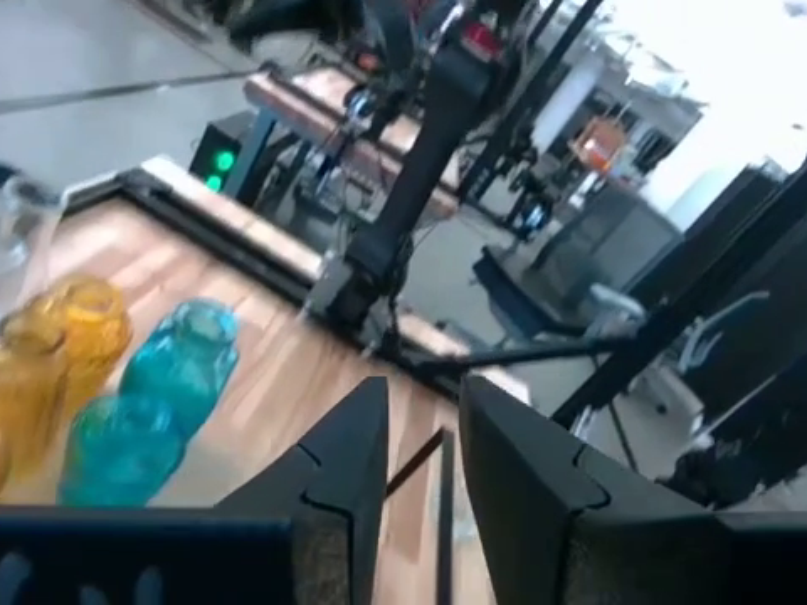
If I want to set a napkin beside the amber vase seen at x=17, y=362 on the side facing the teal vase seen at x=182, y=363, which side of the amber vase seen at x=17, y=362 is that in the image, right or left? -> right
If this picture were projected onto a screen, which side would the teal vase seen at x=182, y=363 be on for the audience in front: right or left? -> left
